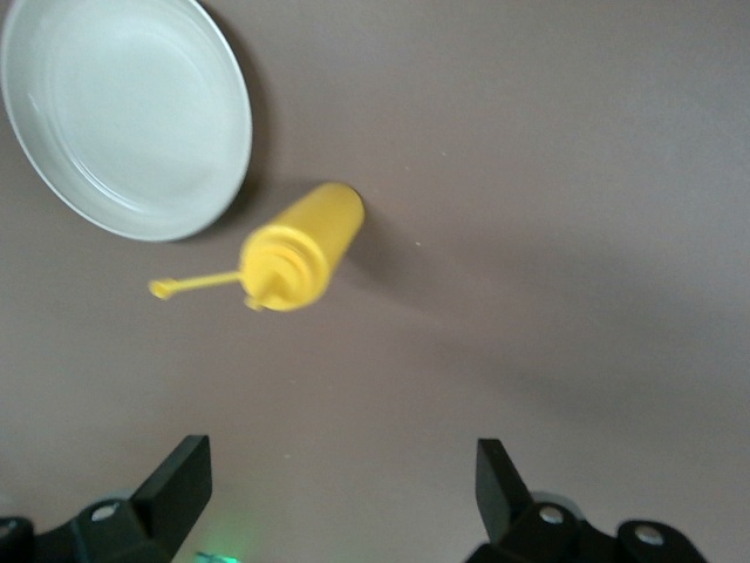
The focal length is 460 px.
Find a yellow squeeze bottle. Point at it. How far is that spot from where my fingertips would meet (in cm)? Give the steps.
Where the fingertips would meet: pixel (348, 448), depth ≈ 16.4 cm
Yellow squeeze bottle: pixel (290, 258), depth ≈ 22.9 cm
Ahead = object depth − fingertip depth = 22.9 − 16.4 = 6.5 cm
Right of the fingertips ≈ -3.4 cm
Down from the fingertips ≈ -7.2 cm
Straight-line distance = √(ahead² + right² + down²) = √(6.5² + (-3.4)² + (-7.2)²) = 10.3 cm
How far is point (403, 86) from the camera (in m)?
0.327
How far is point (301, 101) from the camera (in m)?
0.341
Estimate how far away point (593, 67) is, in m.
0.307
